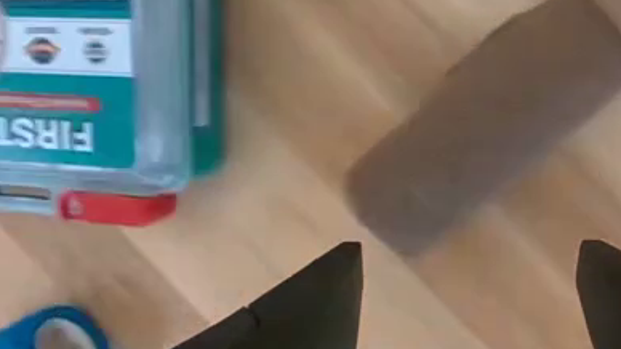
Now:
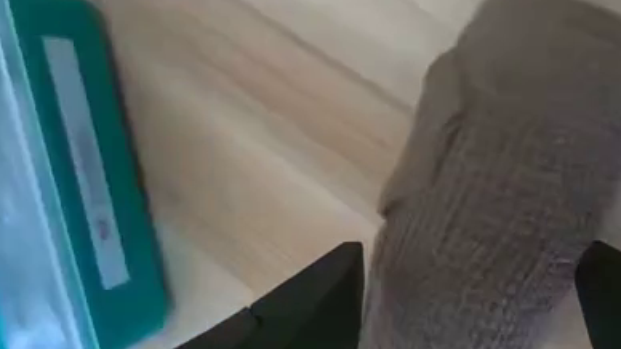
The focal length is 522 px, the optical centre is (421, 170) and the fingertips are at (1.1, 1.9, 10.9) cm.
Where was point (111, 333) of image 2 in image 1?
[196, 158]
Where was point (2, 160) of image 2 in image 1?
[158, 6]
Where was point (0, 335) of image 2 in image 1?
[133, 134]
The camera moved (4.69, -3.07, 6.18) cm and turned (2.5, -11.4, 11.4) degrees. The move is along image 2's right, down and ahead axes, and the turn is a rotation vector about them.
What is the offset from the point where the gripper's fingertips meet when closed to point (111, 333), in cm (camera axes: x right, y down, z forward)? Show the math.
Match in image 1: (196, 158)
Lens distortion: small
With the camera's turn undone = (196, 158) rotated by (-2.5, 11.4, -11.4) degrees = (314, 213)
Disparity in x = 314 - 111 = 203 px
Pixels from centre = 314 - 421 = -107 px
Depth = (focal length * move right - pixels from centre * move ahead) / disparity = (522 * 4.69 - (-107) * 6.18) / 203 = (2448.18 - (-661.26)) / 203 = 3109.44 / 203 = 15.3 cm
Right of the camera ≈ -9.2 cm
Down from the camera ≈ 4.9 cm
Offset = (right, down, depth) - fingertips = (-9.2, 4.9, 15.3) - (1.1, 1.9, 10.9) = (-10.3, 3.0, 4.4) cm
Between the fingers? no
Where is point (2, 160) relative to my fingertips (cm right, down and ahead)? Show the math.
Match in image 1: (158, 6)
Lens distortion: small
With the camera's turn undone = (158, 6) rotated by (-2.5, 11.4, -11.4) degrees = (257, 83)
Disparity in x = 257 - 2 = 255 px
Pixels from centre = 257 - 421 = -164 px
Depth = (focal length * move right - pixels from centre * move ahead) / disparity = (522 * 4.69 - (-164) * 6.18) / 255 = (2448.18 - (-1013.52)) / 255 = 3461.7 / 255 = 13.6 cm
Right of the camera ≈ -11.1 cm
Down from the camera ≈ -0.2 cm
Offset = (right, down, depth) - fingertips = (-11.1, -0.2, 13.6) - (1.1, 1.9, 10.9) = (-12.2, -2.1, 2.7) cm
Between the fingers? no
